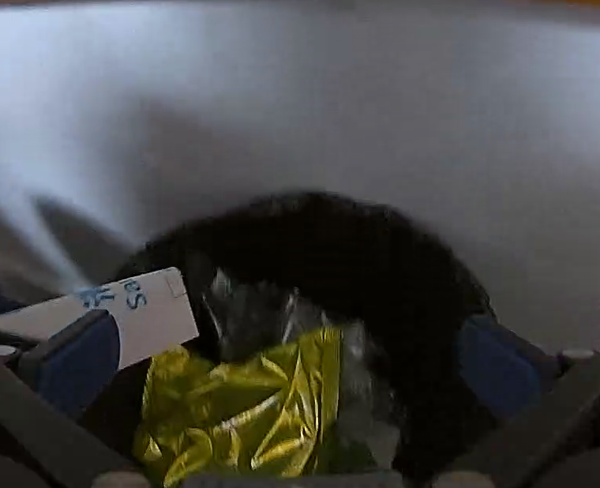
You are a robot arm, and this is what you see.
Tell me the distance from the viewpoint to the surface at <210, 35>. Approx. 29.8 cm
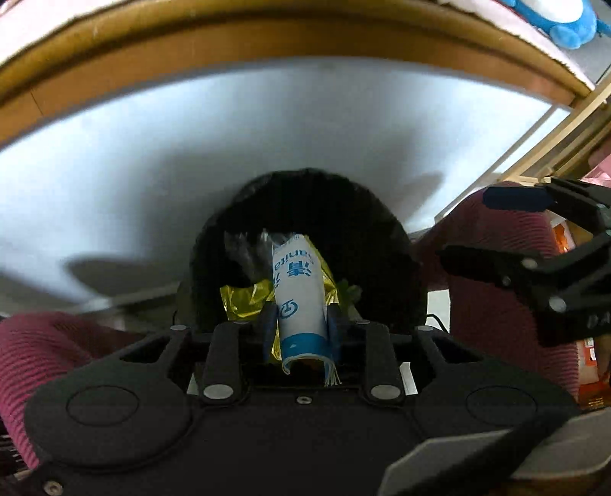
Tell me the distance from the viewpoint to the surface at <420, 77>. Approx. 24.4 cm
